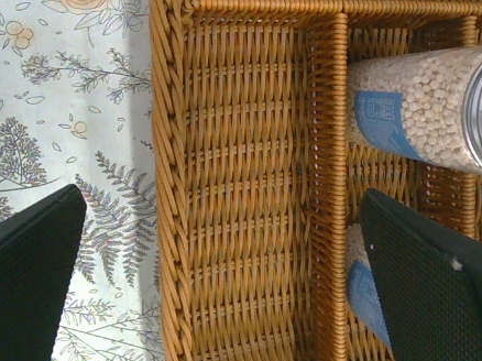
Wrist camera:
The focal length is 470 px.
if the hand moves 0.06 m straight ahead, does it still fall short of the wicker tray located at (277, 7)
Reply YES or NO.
YES

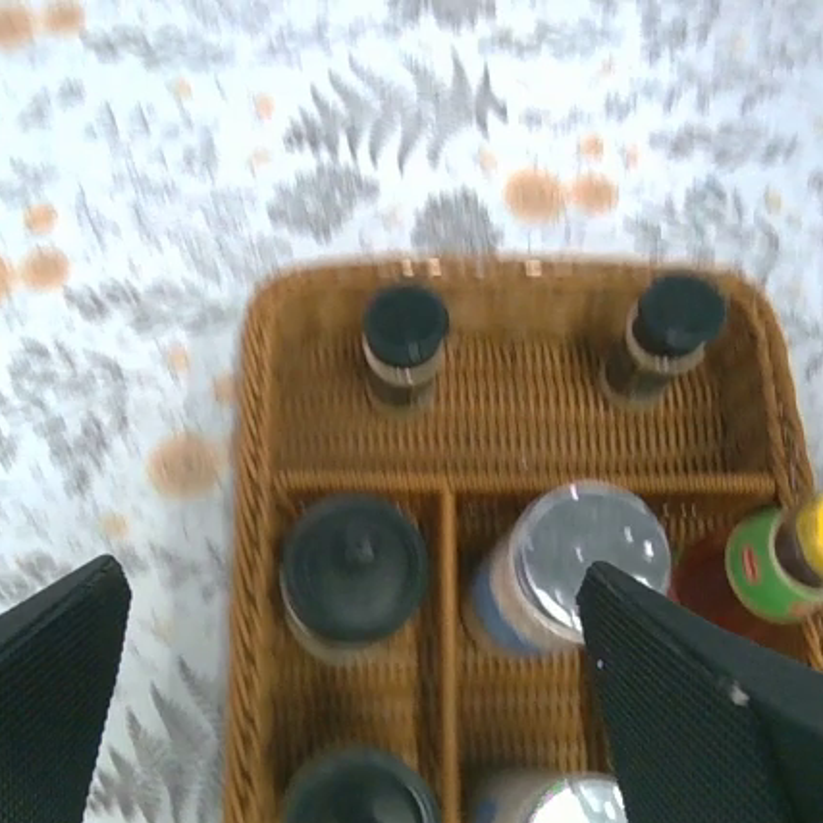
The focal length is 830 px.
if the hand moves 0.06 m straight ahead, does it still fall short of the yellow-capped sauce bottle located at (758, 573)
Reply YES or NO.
YES

